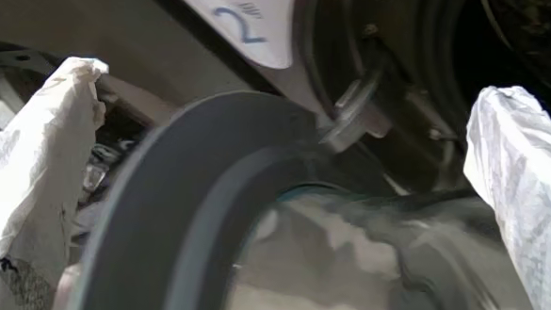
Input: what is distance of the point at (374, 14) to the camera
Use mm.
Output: Approx. 349 mm.
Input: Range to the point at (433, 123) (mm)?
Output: Approx. 442 mm.
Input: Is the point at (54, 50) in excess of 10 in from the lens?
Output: Yes.
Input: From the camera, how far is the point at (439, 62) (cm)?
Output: Approx. 38.0 cm.
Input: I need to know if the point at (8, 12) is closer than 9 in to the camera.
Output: No.
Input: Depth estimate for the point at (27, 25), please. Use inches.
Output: Approx. 20.9 in.
